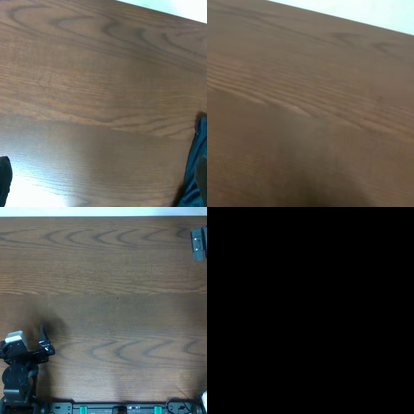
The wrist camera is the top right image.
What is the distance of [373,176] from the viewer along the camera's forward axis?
0.278 metres

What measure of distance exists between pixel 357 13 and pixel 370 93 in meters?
0.277

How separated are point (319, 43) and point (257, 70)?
15.5 cm

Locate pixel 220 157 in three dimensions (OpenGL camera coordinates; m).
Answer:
(-0.098, -0.059, -0.266)

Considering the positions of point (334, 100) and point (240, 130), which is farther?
point (334, 100)

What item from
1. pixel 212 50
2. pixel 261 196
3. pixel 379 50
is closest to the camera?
pixel 261 196

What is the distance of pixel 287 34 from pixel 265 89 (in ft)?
0.583

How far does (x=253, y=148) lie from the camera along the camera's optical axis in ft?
0.922

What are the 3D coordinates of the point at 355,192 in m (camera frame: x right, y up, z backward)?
(0.048, -0.094, -0.260)

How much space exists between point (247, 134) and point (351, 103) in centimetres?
15.7

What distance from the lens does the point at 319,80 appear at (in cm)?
39.4

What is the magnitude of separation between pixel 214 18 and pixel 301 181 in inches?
15.54

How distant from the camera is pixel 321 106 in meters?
0.350

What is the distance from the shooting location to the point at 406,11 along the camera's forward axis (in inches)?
21.75

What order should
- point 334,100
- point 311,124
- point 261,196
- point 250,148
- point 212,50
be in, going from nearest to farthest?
1. point 261,196
2. point 250,148
3. point 311,124
4. point 334,100
5. point 212,50

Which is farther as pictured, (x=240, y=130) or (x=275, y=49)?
(x=275, y=49)

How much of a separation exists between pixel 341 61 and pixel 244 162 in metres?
0.263

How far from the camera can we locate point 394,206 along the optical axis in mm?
254

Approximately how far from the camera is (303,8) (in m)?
0.598

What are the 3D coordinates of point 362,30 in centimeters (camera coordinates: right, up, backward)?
(12.1, 17.0, -55.9)

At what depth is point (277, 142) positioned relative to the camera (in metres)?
0.292

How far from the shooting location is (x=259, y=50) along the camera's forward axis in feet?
1.419

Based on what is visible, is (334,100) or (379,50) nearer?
(334,100)
